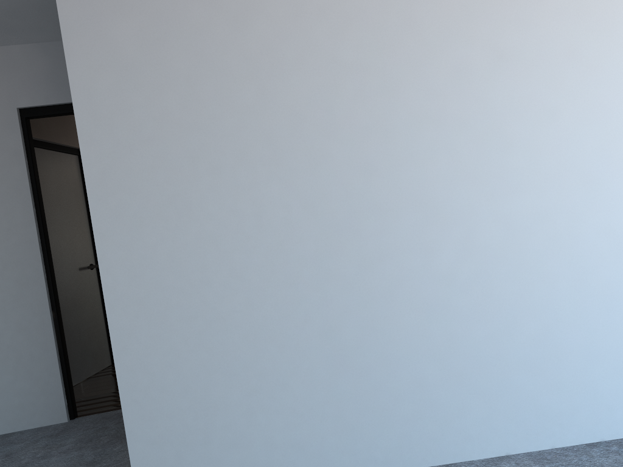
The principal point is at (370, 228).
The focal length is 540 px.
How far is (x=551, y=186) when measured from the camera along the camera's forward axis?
7.16 feet

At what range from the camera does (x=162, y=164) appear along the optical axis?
2175 mm

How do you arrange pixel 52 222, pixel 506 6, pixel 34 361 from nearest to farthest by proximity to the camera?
pixel 506 6, pixel 34 361, pixel 52 222

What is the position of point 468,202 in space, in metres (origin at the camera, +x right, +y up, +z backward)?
(0.40, 0.10, -2.18)

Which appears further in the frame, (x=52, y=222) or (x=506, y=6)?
(x=52, y=222)

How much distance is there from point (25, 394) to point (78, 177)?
2.27 m

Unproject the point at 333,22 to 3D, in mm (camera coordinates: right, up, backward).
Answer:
(-150, 833, -2164)

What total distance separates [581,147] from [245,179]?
1.38 meters

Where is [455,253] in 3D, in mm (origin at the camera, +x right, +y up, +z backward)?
(350, -103, -2189)

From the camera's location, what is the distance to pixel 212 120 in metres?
2.17

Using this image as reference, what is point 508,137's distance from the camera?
7.14 feet

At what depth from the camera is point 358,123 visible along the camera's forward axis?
7.13ft

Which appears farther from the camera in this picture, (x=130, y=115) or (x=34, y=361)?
(x=34, y=361)

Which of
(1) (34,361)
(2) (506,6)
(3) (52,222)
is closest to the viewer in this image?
(2) (506,6)

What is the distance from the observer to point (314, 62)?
2.17 metres

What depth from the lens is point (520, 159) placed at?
2.18 meters

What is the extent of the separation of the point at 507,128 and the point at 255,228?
1102mm

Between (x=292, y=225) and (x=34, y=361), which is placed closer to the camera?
(x=292, y=225)

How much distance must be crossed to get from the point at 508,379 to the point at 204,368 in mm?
1250

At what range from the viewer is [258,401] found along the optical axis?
2.20 meters

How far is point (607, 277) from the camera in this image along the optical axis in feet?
7.19

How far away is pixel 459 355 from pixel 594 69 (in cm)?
129

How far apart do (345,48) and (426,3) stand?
38 cm
